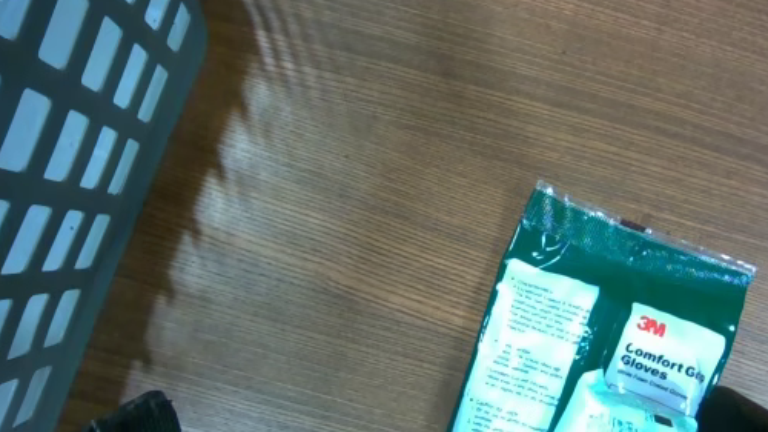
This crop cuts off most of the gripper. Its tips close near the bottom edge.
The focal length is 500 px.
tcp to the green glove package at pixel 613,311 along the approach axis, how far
0.158 meters

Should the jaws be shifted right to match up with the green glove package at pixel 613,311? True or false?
true

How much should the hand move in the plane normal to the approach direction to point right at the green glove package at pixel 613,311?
right: 0.095 meters; down: 0.081 meters

